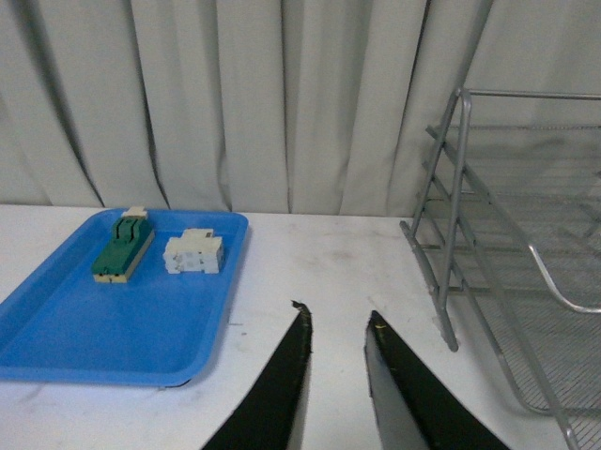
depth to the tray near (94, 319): 18.3 inches
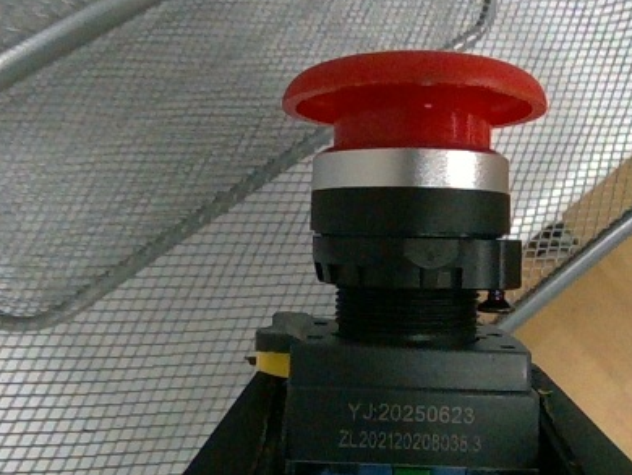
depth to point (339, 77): 3.3 inches
